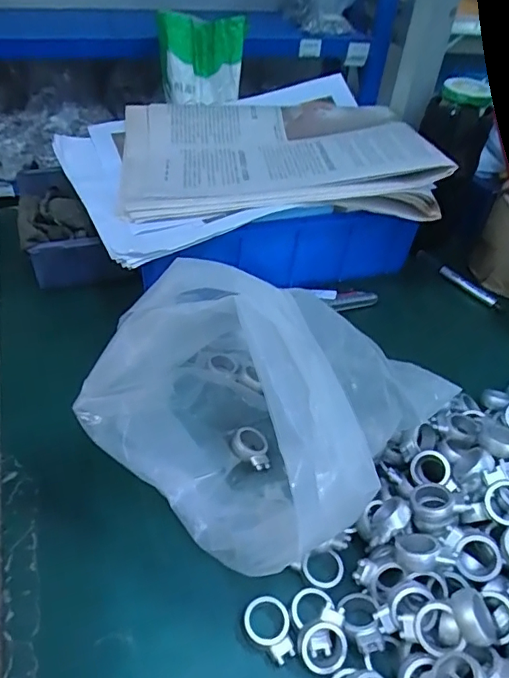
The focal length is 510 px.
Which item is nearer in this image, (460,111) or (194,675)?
(194,675)

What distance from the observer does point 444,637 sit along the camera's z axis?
271 mm

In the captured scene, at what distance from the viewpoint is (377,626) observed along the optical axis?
27.9cm

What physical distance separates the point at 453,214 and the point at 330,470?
40.4 centimetres

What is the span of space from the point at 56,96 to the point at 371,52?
3.859 feet

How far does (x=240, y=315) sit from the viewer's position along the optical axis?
23.4cm

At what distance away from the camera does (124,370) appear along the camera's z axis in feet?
0.92

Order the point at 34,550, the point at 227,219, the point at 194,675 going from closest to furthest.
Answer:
the point at 194,675, the point at 34,550, the point at 227,219

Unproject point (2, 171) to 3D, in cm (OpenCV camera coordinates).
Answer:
(-103.3, -68.8, 210.8)

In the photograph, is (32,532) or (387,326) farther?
(387,326)

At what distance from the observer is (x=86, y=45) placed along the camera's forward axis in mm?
2068

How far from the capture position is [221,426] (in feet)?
1.21

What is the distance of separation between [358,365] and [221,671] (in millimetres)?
183

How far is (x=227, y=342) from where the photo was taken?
429 millimetres

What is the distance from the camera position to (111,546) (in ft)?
1.03

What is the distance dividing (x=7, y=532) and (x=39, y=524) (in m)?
0.02

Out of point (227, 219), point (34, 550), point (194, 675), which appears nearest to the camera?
point (194, 675)

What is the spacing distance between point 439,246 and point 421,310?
100 mm

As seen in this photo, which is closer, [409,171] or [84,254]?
[409,171]

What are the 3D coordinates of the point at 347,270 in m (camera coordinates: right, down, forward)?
(0.093, -0.068, 0.513)

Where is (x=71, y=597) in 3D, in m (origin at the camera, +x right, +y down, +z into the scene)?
(-0.105, 0.148, 0.294)

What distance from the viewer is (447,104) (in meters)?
0.48

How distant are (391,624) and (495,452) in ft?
0.41
